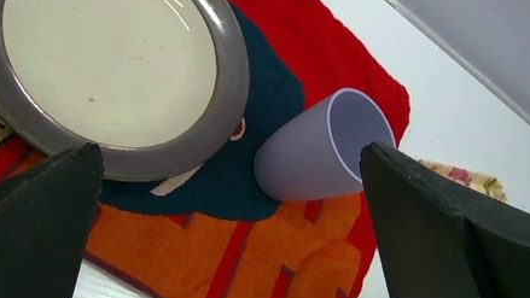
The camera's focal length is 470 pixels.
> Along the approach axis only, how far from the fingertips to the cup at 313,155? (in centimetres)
10.6 centimetres
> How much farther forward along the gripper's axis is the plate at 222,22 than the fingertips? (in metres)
0.237 metres
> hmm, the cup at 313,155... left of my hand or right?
Right
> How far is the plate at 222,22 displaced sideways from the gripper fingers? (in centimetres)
1.7 centimetres left
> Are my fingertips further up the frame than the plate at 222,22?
No
